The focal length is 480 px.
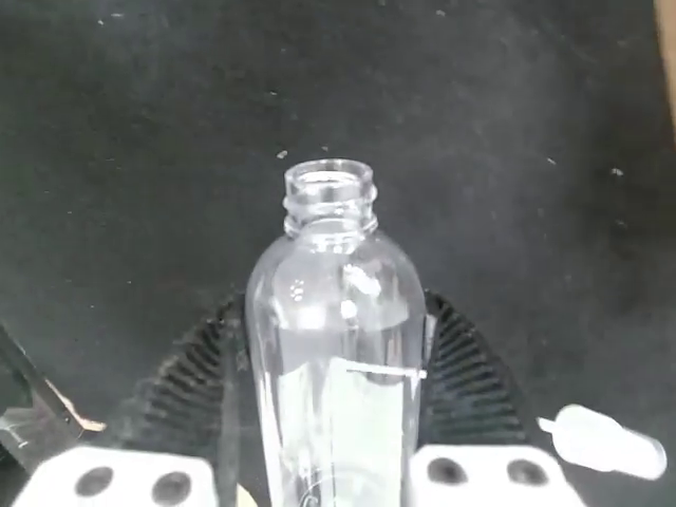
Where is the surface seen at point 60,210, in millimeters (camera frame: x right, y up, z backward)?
(-98, 13, -174)

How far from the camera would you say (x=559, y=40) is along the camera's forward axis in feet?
0.478

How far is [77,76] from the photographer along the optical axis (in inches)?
6.08

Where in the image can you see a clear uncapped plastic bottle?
(329, 195)

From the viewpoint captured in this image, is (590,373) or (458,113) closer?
(458,113)

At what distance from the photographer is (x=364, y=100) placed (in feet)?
0.510

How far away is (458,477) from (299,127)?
117mm

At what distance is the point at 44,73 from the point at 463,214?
0.147 meters

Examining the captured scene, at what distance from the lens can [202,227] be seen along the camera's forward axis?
0.580 feet

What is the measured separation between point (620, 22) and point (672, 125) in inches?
1.52

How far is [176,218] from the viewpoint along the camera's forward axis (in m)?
0.175

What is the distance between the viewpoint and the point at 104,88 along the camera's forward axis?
0.156 meters

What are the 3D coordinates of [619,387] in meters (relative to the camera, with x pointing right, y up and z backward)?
(0.120, -0.058, -0.201)

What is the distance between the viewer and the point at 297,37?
148mm

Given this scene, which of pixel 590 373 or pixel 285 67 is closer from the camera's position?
pixel 285 67

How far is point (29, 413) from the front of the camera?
0.708 ft

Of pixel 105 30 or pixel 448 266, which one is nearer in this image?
pixel 105 30

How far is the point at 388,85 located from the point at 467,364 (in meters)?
0.093
